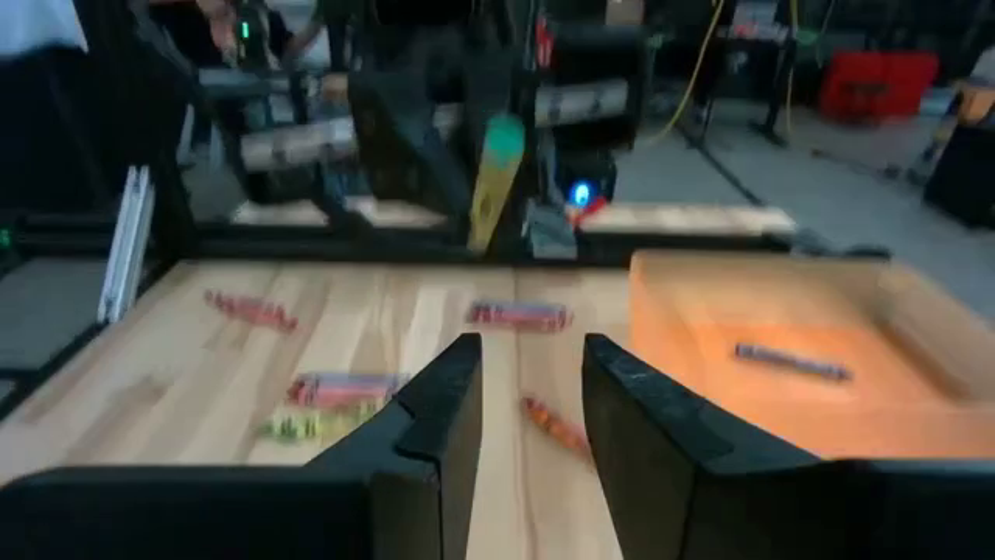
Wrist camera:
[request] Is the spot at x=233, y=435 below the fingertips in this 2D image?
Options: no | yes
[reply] yes
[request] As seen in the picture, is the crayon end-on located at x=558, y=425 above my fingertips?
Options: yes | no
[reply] no
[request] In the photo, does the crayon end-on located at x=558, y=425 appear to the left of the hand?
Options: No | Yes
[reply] No
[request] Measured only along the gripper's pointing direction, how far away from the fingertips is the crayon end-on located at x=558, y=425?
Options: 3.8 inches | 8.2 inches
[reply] 8.2 inches
